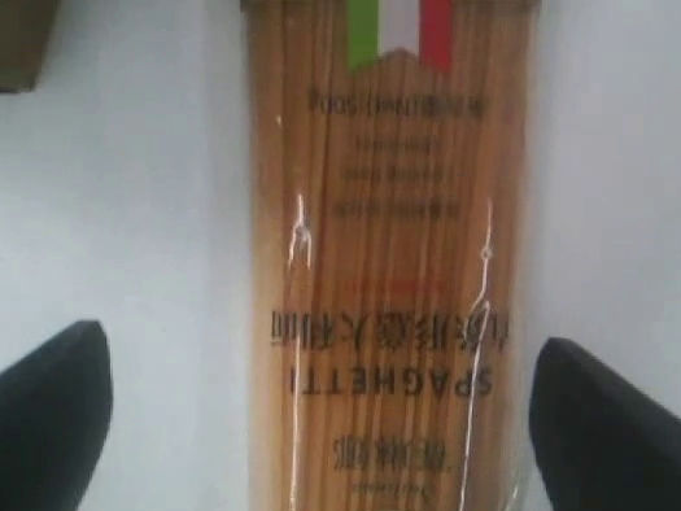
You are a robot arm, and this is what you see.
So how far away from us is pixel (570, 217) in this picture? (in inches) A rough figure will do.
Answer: 8 inches.
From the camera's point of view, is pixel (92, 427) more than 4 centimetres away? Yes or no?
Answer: Yes.
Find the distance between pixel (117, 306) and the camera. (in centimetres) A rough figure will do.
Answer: 21 centimetres.
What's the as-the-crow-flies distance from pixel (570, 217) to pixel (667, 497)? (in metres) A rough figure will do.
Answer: 0.15 metres.
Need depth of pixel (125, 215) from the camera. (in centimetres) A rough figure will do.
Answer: 21 centimetres.
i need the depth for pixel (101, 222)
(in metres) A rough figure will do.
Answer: 0.21 metres.
